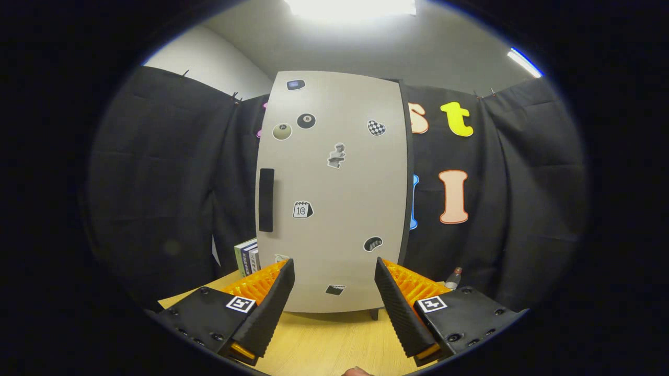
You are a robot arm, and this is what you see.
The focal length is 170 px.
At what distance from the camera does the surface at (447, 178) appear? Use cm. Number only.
72.7
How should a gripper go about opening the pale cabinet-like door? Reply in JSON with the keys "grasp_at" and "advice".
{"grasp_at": "the dark vertical handle on the left side", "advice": "Grip the handle gently and pull slowly, and avoid scraping the stickers on the front."}
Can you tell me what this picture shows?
A fisheye view past two black and orange gripper fingers shows a pale door-like panel with a dark handle and scattered stickers, standing on a wooden surface in front of black curtains with colourful letters on them.
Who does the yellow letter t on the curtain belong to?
I can't tell who owns it from the photo.
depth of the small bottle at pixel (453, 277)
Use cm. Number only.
45.5
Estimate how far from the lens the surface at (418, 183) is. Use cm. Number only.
75.4
